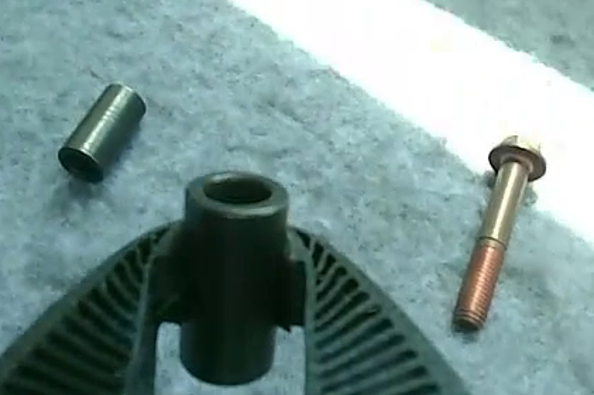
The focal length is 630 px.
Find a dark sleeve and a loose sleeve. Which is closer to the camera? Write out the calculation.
Dark sleeve: pixel (233, 296), depth ≈ 11.3 cm
Loose sleeve: pixel (102, 133), depth ≈ 22.3 cm
Comparison: 11.3 < 22.3
Closer to the camera: dark sleeve
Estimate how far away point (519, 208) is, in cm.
23.1
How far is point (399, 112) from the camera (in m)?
0.258
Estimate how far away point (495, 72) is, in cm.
27.6
